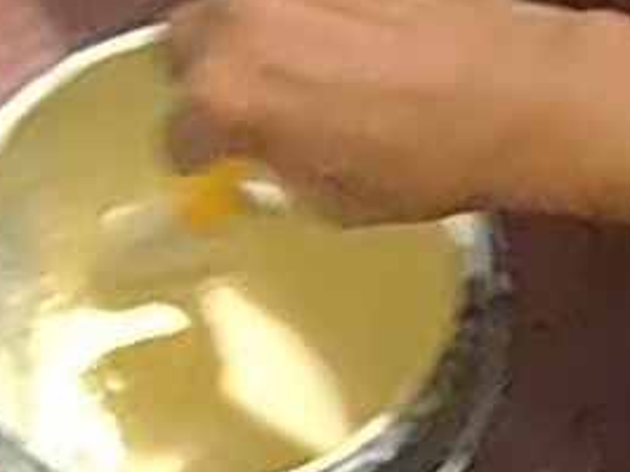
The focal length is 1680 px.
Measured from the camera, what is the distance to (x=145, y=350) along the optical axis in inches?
26.92

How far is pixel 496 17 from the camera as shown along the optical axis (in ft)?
1.434

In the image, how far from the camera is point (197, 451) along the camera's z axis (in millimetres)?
674

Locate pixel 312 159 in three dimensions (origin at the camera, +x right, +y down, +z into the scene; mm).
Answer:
(-1, -20, 447)

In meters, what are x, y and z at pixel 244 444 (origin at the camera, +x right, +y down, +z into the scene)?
(-0.028, 0.084, 0.676)

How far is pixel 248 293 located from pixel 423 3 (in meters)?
0.272

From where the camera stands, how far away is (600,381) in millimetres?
702

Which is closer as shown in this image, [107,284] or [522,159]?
[522,159]

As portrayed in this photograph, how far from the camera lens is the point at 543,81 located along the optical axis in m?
0.430

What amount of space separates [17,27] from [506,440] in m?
0.308

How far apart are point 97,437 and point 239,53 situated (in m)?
0.268

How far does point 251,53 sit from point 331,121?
0.028 metres

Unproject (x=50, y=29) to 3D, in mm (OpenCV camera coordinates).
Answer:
(-126, -99, 806)

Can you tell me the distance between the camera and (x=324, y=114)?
0.439 metres

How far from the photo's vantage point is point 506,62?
1.419ft

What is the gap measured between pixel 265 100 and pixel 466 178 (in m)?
0.056

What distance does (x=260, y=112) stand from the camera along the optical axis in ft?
1.454

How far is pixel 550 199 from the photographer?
43.5 centimetres

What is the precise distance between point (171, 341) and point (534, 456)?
157mm
